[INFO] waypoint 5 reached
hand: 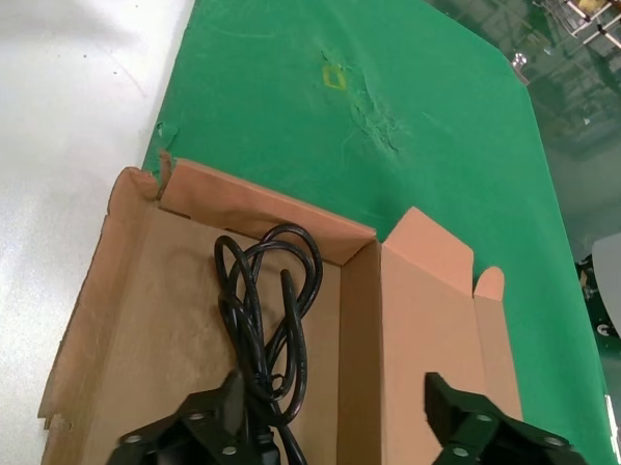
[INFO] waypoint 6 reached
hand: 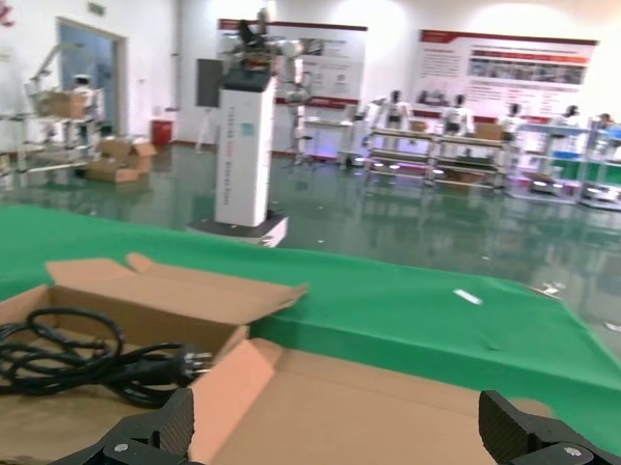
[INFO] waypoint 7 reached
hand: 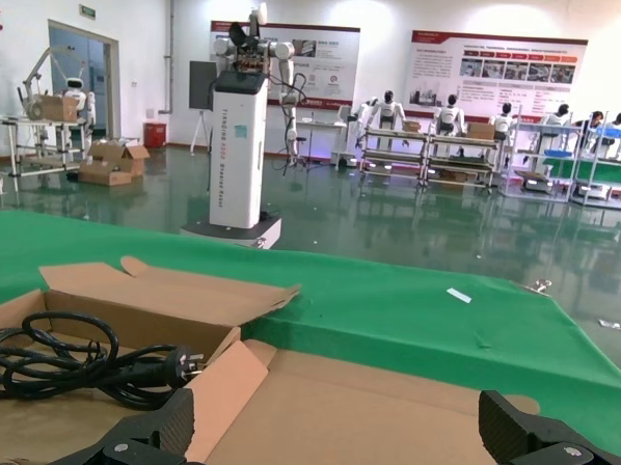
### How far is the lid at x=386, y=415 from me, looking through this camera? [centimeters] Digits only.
39.1

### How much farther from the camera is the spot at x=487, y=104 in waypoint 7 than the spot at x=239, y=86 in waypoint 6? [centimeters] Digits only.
351.6

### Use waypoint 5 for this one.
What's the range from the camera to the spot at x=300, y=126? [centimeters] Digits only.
42.6

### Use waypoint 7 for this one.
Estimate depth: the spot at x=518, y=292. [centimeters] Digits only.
69.9

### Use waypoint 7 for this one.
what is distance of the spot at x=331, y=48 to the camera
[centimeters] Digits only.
599.8

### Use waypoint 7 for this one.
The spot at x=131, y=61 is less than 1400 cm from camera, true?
yep

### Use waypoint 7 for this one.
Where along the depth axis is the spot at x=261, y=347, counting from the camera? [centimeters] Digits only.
48.0

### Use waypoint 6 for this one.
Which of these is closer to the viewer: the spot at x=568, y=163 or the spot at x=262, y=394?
spot at x=262, y=394

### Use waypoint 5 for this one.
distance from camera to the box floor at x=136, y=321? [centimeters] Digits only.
27.5

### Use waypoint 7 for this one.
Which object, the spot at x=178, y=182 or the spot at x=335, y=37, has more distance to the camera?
spot at x=335, y=37

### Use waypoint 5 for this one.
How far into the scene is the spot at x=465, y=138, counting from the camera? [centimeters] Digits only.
57.9

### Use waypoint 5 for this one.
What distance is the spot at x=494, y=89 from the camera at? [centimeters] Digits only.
68.6

